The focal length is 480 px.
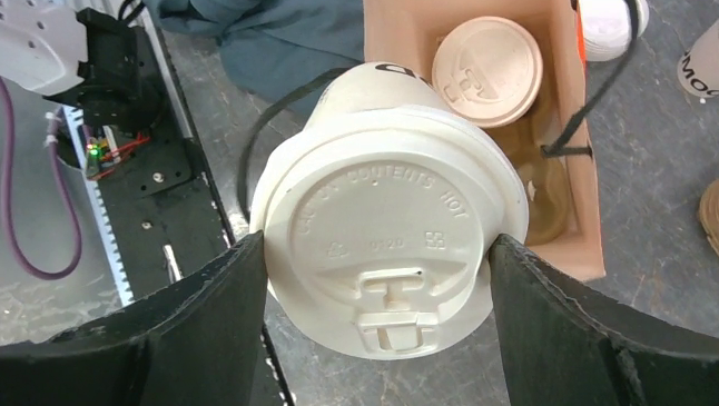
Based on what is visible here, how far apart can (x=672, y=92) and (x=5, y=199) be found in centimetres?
76.3

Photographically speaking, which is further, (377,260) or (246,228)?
(246,228)

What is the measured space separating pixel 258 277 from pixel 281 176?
2.8 centimetres

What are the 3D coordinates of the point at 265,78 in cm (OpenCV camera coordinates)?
(-10.5, -14.0, 54.2)

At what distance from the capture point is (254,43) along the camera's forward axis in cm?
54.0

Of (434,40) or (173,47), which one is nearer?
(434,40)

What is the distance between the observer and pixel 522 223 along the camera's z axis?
0.467ft

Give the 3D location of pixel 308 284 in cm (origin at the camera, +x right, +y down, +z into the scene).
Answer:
(-1.5, 2.5, 14.8)

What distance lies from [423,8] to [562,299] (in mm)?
307

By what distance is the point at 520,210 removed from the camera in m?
0.140

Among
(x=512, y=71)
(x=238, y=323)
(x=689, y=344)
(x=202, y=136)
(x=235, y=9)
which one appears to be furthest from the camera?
(x=202, y=136)

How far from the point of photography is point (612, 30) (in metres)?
0.499

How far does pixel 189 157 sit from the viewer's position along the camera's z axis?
54.4 centimetres

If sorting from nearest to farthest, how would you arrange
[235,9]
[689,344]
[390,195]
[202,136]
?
1. [689,344]
2. [390,195]
3. [235,9]
4. [202,136]

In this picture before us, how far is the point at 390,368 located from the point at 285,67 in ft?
1.130

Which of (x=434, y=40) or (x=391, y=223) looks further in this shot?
(x=434, y=40)

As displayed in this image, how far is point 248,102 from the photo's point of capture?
1.822ft

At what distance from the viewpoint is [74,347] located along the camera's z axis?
0.067 m

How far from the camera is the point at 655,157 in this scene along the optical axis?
52.1 cm

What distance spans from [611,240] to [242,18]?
0.473m

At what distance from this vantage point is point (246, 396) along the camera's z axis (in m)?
0.120

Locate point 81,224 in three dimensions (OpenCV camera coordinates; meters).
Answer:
(-0.303, 0.023, 0.541)

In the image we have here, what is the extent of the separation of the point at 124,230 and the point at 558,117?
0.455 metres
